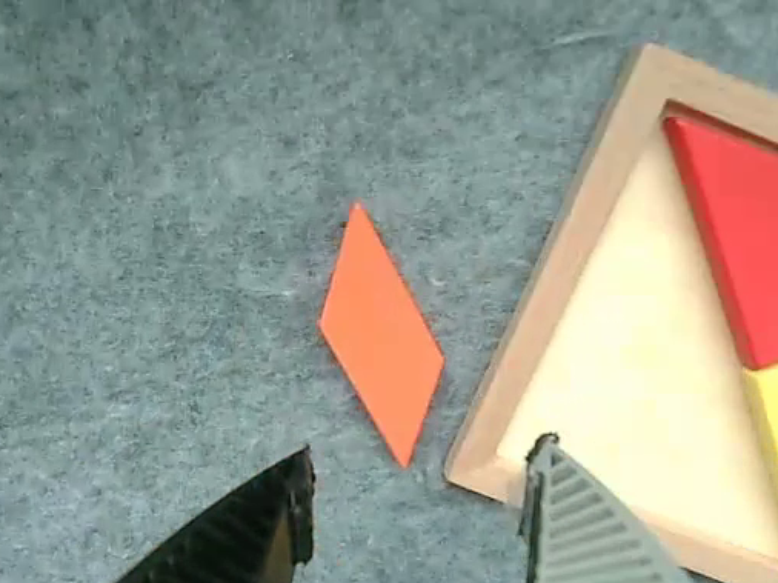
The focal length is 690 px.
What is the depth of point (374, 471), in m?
0.207
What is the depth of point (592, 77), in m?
0.172
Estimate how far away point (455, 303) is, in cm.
19.0
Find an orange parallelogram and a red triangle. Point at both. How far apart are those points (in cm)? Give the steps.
Orange parallelogram: pixel (380, 337), depth ≈ 18.4 cm
Red triangle: pixel (764, 231), depth ≈ 17.0 cm
Offset across the image ≈ 9.7 cm
Depth offset = 18.4 - 17.0 = 1.4 cm
Distance = √(offset across the image² + depth offset²) = √(9.7² + 1.4²) = 9.8 cm
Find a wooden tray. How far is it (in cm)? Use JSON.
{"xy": [548, 294], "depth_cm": 17.9}
